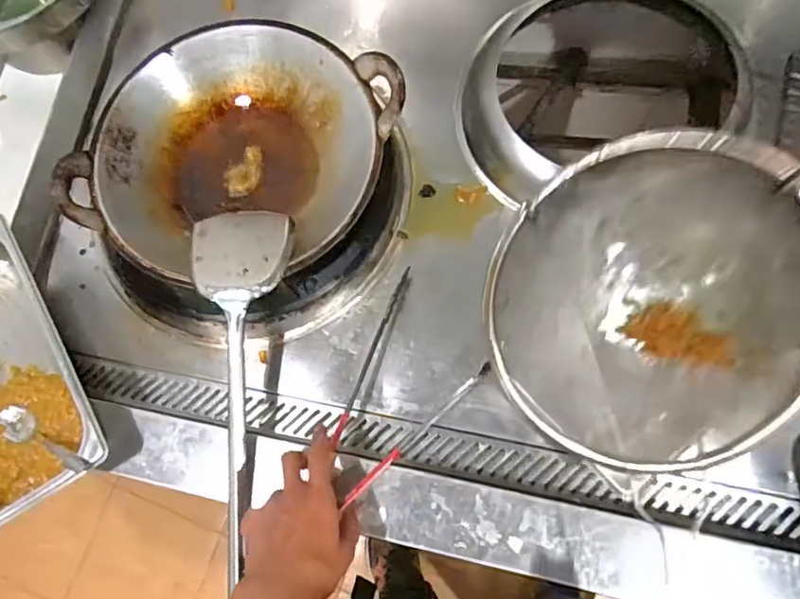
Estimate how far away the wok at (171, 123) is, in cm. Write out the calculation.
Edges: (57, 163), (384, 160)
Actual size ≈ 38.7 cm
Size in the image = √((384 − 57)² + (163 − 160)²) = 327 px
Focal length ≈ 590 px
Distance = focal length × actual size / size in the image = 590 × 38.7 / 327 = 69.8 cm
